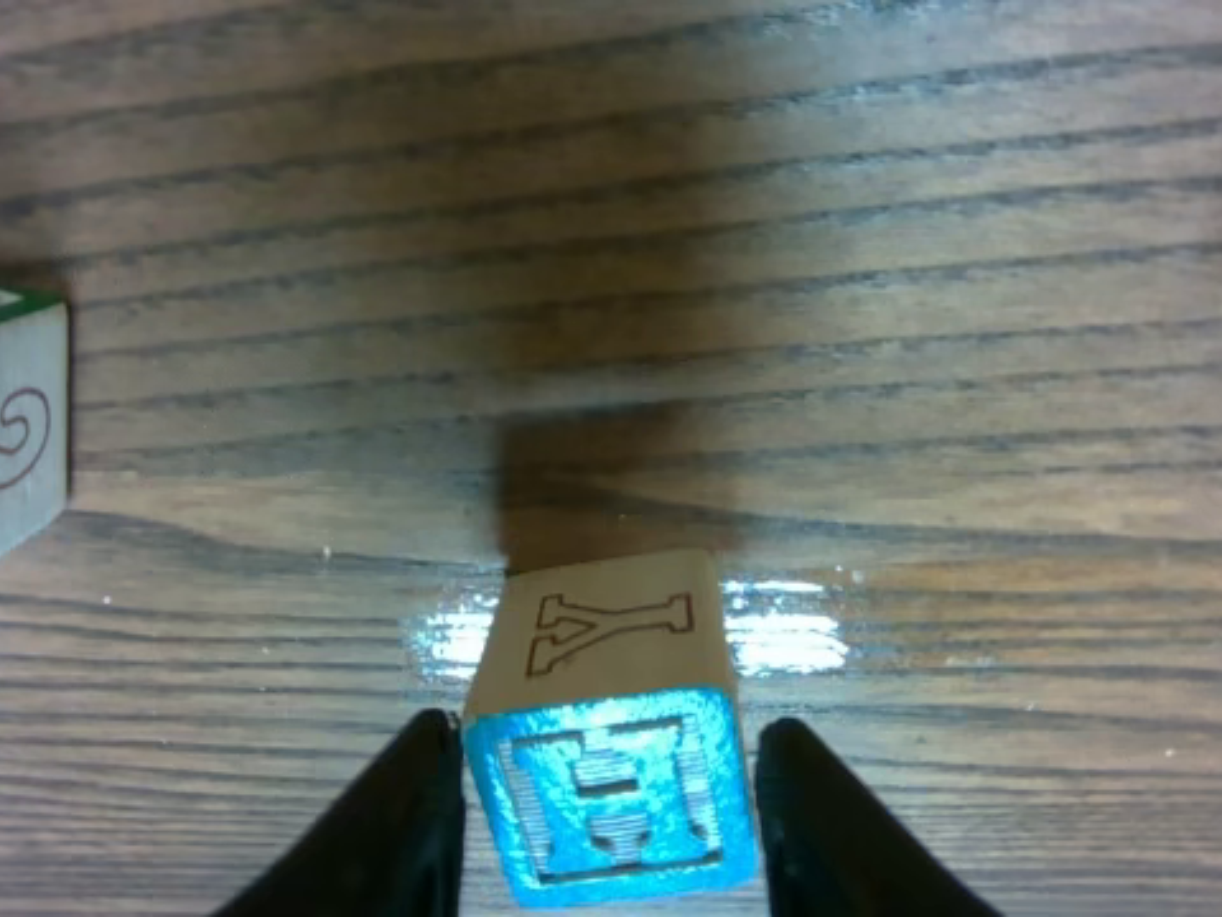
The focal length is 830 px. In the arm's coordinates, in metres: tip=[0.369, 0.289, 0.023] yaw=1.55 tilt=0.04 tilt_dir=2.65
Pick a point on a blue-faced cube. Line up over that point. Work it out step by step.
Blue-faced cube: pixel (604, 747)
Where the gripper would land: (632, 759)
Offset right in the image ≈ -0.003 m
Offset up in the image ≈ 0.006 m
Image right, in the arm's axes = (cos(yaw), sin(yaw)) = (cos(1.55), sin(1.55)) = (0.021, 1.000)
Image up, in the arm's axes = (-sin(yaw), cos(yaw)) = (-1.000, 0.021)
Move = offset right × image right + offset up × image up = -0.003 × (0.021, 1.000) + 0.006 × (-1.000, 0.021) = (-0.006, -0.003) m
Target = tip + move = (0.369, 0.289) + (-0.006, -0.003) = (0.363, 0.286) m
Length of the move = √((-0.006)² + (-0.003)²) = 0.007 m
Already lined up (within 0.02 m)? 0.007 < 0.02, so yes
